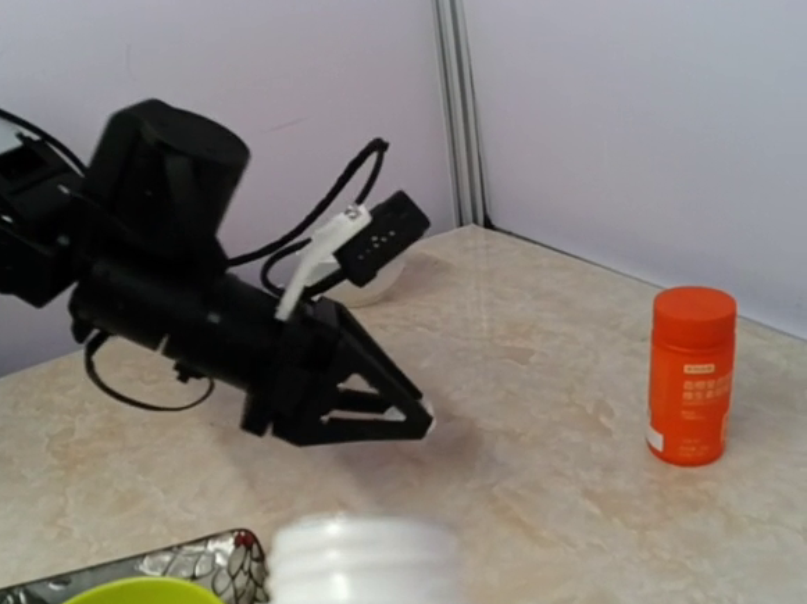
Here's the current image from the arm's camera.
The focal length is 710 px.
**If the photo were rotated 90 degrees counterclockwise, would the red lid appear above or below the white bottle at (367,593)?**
above

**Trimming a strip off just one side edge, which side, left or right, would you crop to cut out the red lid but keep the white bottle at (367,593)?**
right

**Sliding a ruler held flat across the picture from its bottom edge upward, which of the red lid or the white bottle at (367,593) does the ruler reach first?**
the white bottle

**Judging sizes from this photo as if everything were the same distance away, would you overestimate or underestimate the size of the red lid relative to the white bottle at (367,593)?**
underestimate

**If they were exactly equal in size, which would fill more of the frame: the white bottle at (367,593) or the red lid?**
the white bottle

